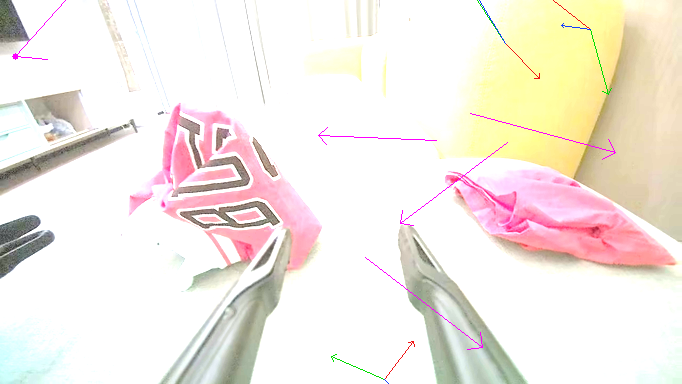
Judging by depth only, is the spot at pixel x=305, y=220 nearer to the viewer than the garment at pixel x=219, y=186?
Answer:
no
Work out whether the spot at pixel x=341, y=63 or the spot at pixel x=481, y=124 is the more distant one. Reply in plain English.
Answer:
I'd go with the spot at pixel x=341, y=63.
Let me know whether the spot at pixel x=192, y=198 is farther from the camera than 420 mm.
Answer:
no
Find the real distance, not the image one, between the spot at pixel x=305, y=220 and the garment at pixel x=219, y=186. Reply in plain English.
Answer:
That's roughly 82 mm.
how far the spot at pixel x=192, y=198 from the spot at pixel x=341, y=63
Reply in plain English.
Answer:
Approximately 2790 mm.
